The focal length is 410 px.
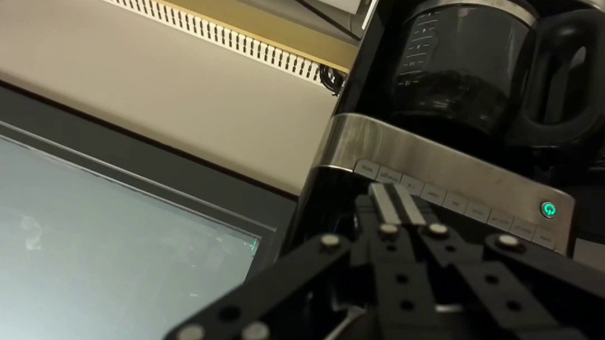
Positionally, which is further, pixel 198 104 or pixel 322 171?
pixel 198 104

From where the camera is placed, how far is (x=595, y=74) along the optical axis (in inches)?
12.05

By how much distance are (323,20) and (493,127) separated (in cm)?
41.4

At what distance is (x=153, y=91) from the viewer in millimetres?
657

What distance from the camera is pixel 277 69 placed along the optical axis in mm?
689

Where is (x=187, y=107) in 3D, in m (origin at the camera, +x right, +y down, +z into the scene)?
(-0.180, -0.099, 0.652)

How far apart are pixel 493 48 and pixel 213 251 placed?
1.530ft

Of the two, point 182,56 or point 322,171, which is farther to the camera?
point 182,56

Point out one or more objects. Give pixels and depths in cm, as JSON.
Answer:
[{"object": "green-lit power button", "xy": [548, 208], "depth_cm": 28.4}]

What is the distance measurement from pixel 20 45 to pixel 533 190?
75.2 cm

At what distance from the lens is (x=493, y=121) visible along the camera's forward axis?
32.8 centimetres

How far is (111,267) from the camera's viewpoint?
60.7 cm

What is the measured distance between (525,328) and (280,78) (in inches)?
25.06

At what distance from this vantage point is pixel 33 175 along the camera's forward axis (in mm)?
637

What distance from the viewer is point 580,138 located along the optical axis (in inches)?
11.51

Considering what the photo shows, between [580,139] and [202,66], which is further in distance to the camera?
[202,66]

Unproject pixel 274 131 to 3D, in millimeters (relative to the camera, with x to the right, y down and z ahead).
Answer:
(-44, -61, 650)

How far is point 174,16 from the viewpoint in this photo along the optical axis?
679 millimetres
